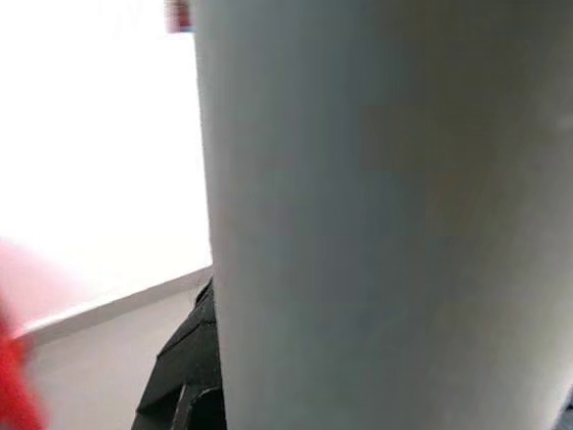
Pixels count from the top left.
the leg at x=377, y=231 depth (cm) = 4.1
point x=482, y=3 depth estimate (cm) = 3.3
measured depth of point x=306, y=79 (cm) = 3.8
